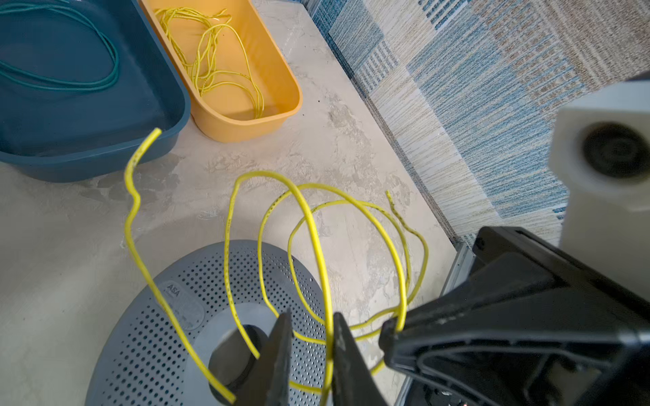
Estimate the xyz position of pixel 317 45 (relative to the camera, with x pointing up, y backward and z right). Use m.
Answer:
(0.343, -0.553, 0.012)

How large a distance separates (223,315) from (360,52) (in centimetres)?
63.1

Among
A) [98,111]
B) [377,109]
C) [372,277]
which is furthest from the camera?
[377,109]

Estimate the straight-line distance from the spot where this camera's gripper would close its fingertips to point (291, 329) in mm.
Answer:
9

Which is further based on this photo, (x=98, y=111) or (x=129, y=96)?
(x=129, y=96)

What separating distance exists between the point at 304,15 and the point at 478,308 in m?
0.671

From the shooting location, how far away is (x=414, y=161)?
609 millimetres

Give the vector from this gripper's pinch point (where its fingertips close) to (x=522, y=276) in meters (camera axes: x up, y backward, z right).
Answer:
(0.017, -0.010, 0.097)

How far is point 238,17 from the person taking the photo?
387 millimetres

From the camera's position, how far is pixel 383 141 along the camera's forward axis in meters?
0.559

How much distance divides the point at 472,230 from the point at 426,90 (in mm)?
345

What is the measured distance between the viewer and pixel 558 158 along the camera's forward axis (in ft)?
0.315

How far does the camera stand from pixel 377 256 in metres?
0.417

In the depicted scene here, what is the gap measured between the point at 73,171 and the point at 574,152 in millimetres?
337

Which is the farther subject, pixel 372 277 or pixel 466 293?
pixel 372 277

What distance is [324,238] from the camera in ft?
1.207

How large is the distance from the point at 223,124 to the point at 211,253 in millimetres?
151

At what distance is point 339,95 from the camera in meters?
0.528

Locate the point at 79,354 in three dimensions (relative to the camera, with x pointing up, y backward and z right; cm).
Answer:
(-12.7, -19.4, -19.9)

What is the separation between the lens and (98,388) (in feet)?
0.490

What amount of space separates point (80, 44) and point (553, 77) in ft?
2.306

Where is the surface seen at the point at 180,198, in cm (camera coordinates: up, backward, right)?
(-0.2, -27.7, -16.0)

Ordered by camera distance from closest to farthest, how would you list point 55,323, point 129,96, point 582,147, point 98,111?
point 582,147, point 55,323, point 98,111, point 129,96

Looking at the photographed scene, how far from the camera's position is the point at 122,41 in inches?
11.70

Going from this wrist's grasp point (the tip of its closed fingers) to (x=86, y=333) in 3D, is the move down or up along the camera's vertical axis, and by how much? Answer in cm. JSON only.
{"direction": "down", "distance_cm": 6.3}

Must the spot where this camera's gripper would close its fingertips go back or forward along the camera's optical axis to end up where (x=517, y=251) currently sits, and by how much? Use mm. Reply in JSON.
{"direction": "forward", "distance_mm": 26}
